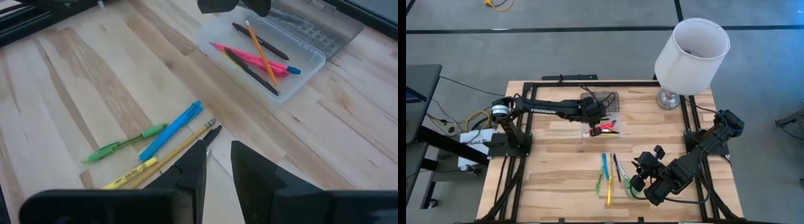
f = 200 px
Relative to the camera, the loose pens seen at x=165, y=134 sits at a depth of 319 mm.
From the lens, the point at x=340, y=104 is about 347 mm away.
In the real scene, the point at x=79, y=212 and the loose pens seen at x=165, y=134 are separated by 284 mm, point to point.
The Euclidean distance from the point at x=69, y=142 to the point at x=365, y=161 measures 463 mm.
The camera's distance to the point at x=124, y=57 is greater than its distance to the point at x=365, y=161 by 119 mm.
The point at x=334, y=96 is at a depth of 355 mm.
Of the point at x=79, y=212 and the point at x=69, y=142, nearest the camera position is the point at x=79, y=212.
